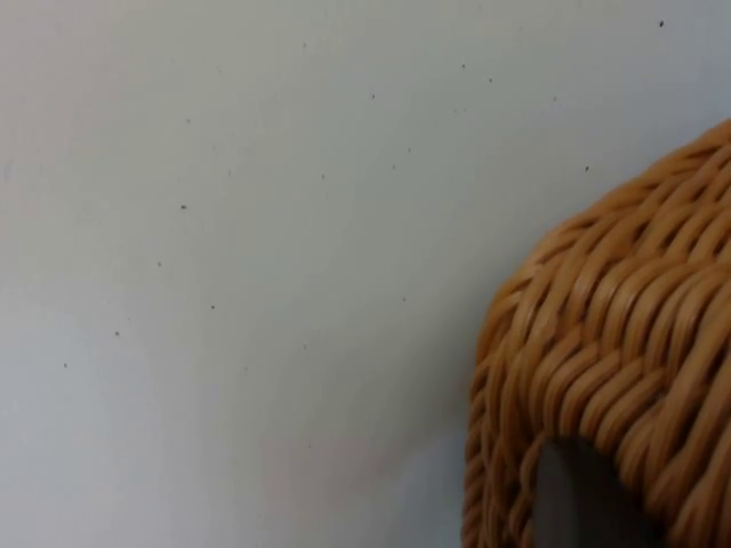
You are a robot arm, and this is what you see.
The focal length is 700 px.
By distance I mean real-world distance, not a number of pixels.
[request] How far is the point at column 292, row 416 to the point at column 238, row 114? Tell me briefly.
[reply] Just about 0.084 m.
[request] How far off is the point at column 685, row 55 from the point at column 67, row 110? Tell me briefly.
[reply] Just about 0.251 m.
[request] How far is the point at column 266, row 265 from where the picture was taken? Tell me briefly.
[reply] Looks like 0.183 m.
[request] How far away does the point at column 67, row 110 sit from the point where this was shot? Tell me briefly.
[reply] About 0.147 m.
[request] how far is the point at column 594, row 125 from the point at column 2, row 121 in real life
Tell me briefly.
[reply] Around 0.200 m, point to point.
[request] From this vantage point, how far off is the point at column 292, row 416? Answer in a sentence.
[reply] The depth is 0.199 m.
